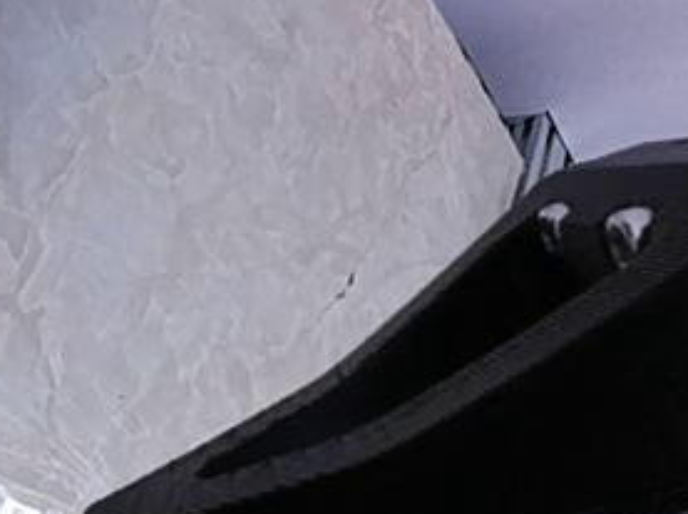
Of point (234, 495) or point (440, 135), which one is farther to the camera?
point (440, 135)

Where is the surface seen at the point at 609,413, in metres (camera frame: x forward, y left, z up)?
(0.066, -0.021, -0.012)

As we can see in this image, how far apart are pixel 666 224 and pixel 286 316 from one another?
0.970 ft

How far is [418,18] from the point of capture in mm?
543

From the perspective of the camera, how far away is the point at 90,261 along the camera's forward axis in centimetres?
28.5

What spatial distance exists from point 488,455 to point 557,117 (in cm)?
65.1

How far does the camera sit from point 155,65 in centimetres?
33.3

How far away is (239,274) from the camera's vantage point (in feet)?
1.131

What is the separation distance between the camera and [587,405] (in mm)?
66

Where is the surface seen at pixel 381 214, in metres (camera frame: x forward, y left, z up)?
(0.443, -0.019, 0.021)

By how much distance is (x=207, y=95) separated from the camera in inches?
13.94

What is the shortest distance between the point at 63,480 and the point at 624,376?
225mm

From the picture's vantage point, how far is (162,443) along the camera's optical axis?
29.2 cm

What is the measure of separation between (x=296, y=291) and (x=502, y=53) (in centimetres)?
36.8

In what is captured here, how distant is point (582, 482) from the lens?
66 mm

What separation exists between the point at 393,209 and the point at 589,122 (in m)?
0.292

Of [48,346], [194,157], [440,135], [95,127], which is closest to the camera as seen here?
[48,346]

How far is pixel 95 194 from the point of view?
0.293 metres

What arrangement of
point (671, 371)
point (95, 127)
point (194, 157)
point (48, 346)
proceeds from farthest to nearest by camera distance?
1. point (194, 157)
2. point (95, 127)
3. point (48, 346)
4. point (671, 371)

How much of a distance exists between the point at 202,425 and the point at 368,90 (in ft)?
0.743

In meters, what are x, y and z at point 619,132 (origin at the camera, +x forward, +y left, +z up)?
(0.678, -0.222, 0.096)

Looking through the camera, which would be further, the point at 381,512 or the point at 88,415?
the point at 88,415
